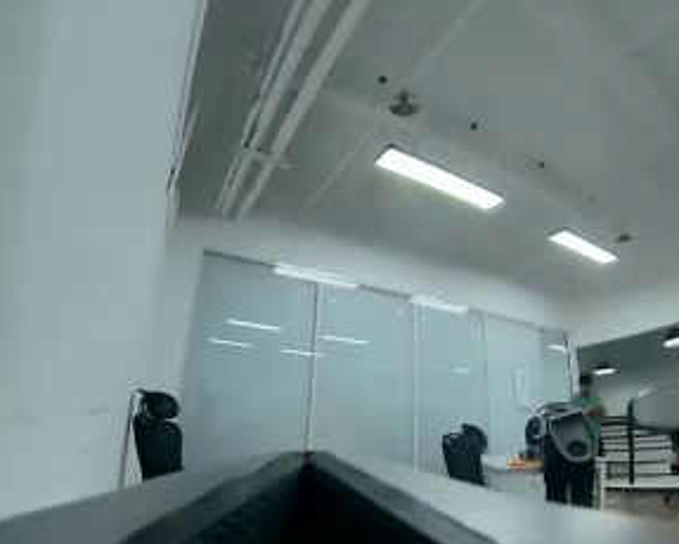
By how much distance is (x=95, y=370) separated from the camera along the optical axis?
69.9cm

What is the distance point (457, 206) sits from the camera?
163.57 inches

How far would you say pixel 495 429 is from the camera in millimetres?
3704

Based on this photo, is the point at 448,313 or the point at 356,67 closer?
the point at 356,67

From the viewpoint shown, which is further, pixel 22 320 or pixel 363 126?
pixel 363 126

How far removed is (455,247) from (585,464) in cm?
273.7

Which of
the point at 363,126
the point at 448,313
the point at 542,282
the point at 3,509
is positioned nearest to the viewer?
the point at 3,509

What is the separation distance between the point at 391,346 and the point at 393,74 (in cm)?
242.9

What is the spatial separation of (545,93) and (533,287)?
9.604 feet

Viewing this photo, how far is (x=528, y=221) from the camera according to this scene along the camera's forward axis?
446.6 centimetres

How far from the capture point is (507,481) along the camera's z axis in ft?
8.087

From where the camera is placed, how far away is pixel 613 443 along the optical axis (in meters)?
4.634

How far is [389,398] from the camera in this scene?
3.186 m

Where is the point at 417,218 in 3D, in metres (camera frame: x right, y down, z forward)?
(0.907, -0.617, 4.112)

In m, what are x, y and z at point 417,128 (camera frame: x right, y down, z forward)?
(0.720, -1.298, 3.131)

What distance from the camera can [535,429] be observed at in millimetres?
2749

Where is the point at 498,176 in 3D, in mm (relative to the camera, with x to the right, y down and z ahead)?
(1722, -1038, 3709)

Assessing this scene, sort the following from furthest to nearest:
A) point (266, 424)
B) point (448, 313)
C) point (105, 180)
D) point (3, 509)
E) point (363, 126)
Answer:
1. point (448, 313)
2. point (363, 126)
3. point (266, 424)
4. point (105, 180)
5. point (3, 509)

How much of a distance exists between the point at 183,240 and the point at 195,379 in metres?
1.138

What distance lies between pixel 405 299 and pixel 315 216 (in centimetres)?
124.7

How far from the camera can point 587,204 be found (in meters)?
4.277

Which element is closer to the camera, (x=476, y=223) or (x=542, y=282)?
(x=476, y=223)

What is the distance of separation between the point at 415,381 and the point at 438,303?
3.078 ft
